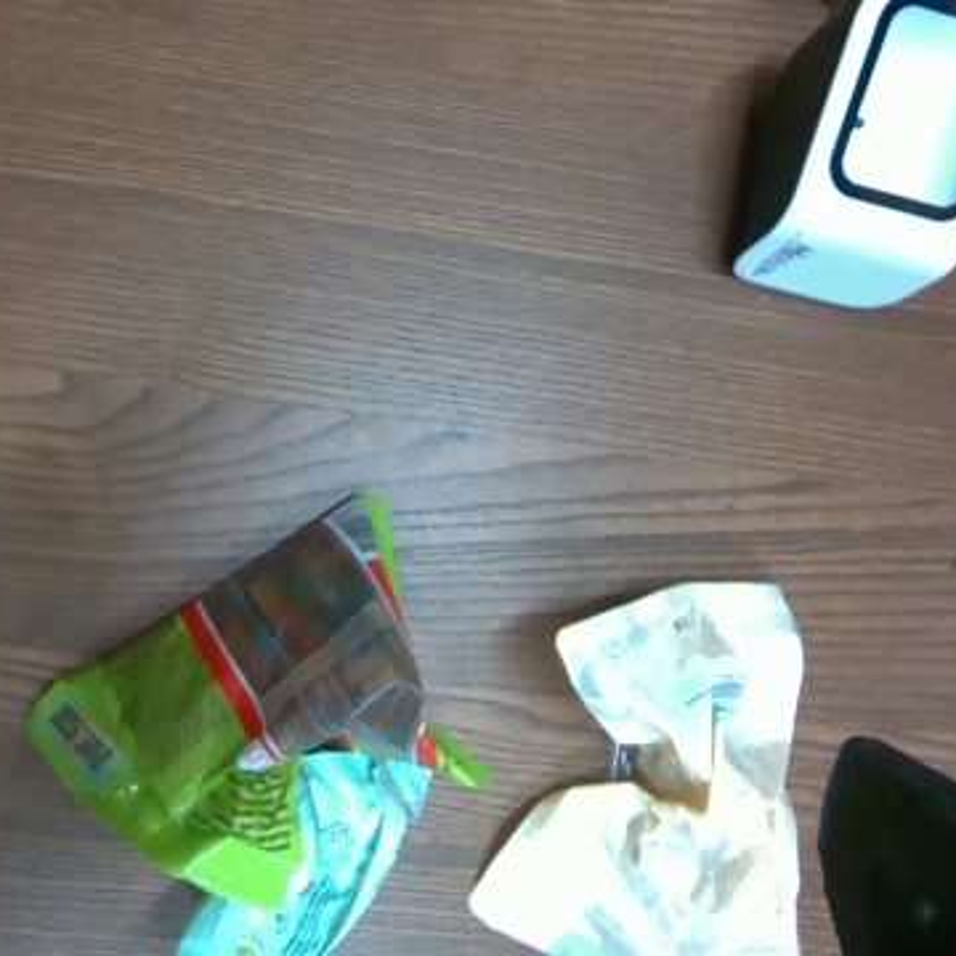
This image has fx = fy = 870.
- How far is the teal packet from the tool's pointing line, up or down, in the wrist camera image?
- Go 7.5 inches down.
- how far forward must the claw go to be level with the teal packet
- Looks like 7.2 inches.
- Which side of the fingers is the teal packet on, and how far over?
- Should be 0.2 inches right.
